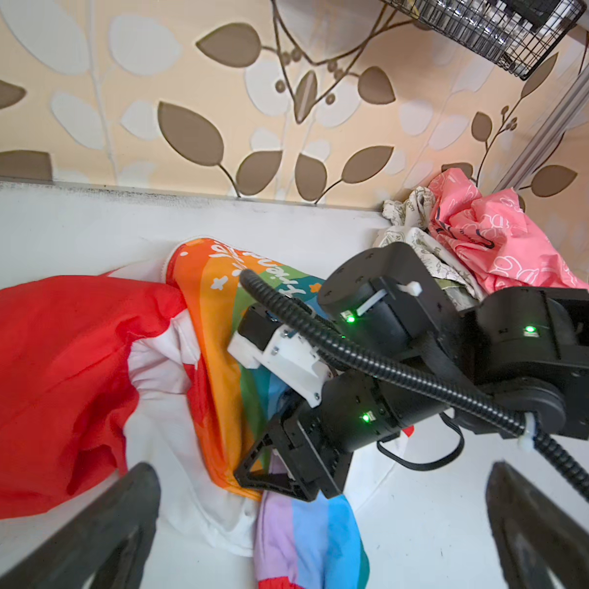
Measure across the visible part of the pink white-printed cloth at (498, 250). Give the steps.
Physical size ≈ 13.6 cm
Edges: (474, 274), (530, 220)
Size in pixels = √((530 − 474)² + (274 − 220)²) = 78 px
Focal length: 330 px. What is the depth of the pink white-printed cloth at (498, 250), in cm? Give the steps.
Depth = focal length × physical size / size in pixels = 330 × 13.6 / 78 = 57.5 cm
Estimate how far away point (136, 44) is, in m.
0.405
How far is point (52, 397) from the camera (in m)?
0.259
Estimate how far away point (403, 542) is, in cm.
32.7
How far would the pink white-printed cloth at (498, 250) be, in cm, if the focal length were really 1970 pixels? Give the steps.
Depth = focal length × physical size / size in pixels = 1970 × 13.6 / 78 = 343.5 cm
